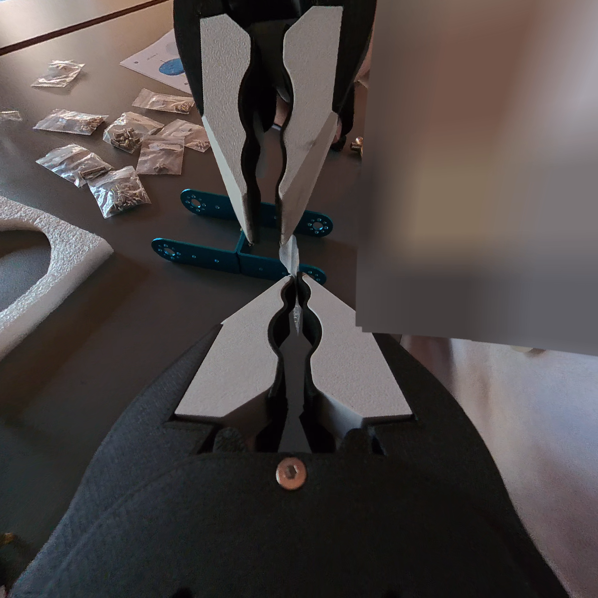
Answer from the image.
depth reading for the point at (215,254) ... 18.1 centimeters
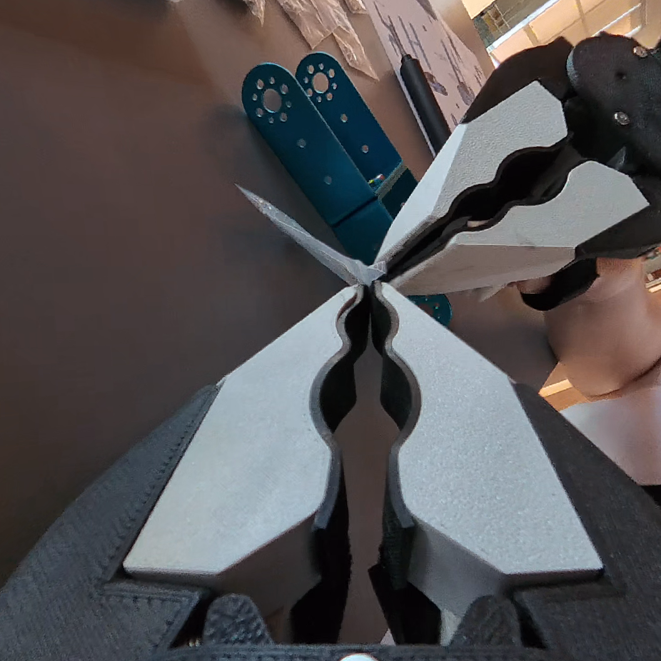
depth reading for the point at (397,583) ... 13.0 centimeters
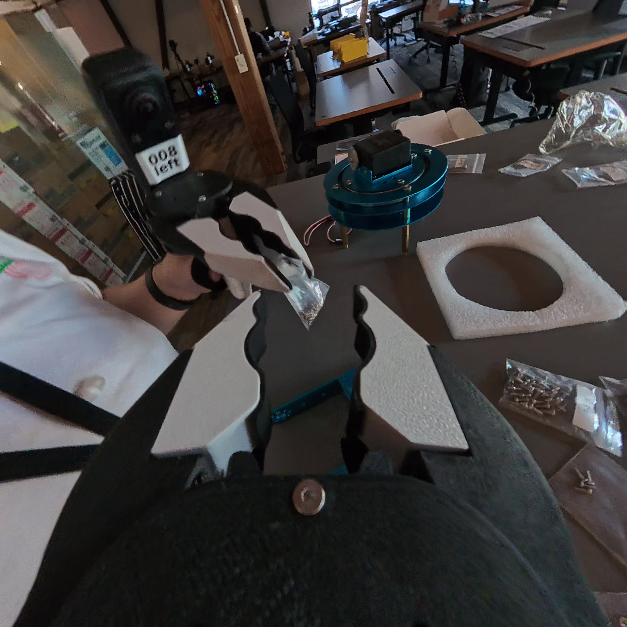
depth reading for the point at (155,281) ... 28.9 centimeters
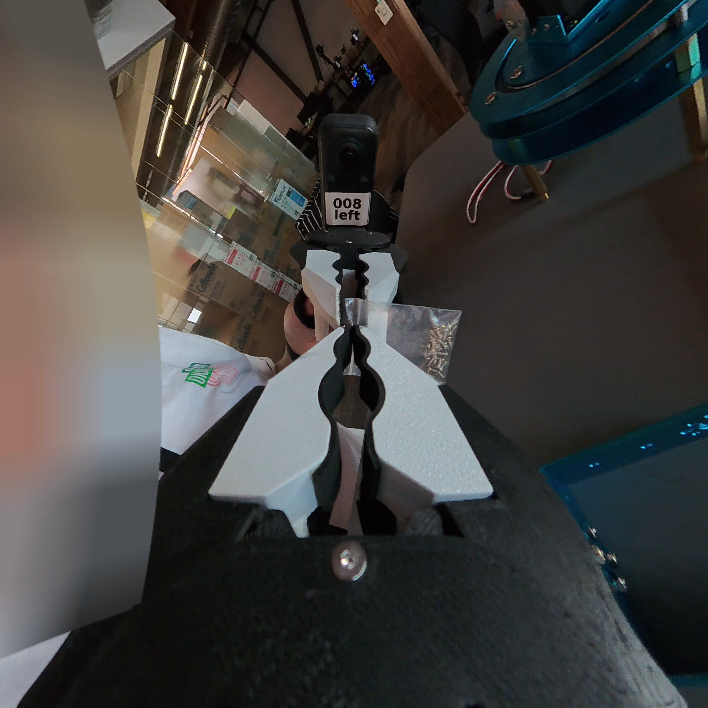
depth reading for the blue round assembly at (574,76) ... 12.1 centimeters
